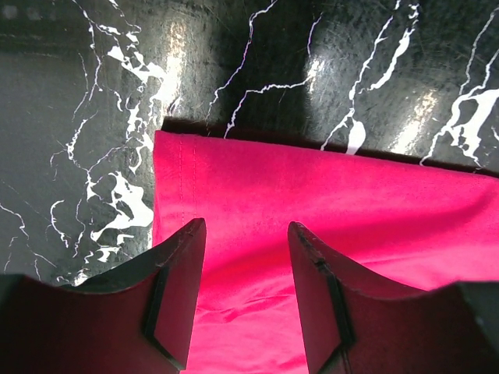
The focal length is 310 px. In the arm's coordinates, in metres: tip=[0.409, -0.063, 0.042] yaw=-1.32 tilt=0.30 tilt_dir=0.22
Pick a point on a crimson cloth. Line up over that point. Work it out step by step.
Crimson cloth: pixel (418, 225)
Going straight down, the gripper lands at: (246, 206)
Offset right in the picture ~ 0.096 m
Offset up in the picture ~ -0.009 m
Picture right, in the arm's axes = (cos(yaw), sin(yaw)) = (cos(-1.32), sin(-1.32)) = (0.248, -0.969)
Picture up, in the arm's axes = (-sin(yaw), cos(yaw)) = (0.969, 0.248)
Move = offset right * picture right + offset up * picture up = 0.096 * (0.248, -0.969) + (-0.009) * (0.969, 0.248) = (0.015, -0.095) m
New position = tip + move = (0.409, -0.063) + (0.015, -0.095) = (0.424, -0.158) m
Distance to move = sqrt(0.015**2 + (-0.095)**2) = 0.096 m
Lined up before moving (within 0.02 m)? 0.096 >= 0.02, so no
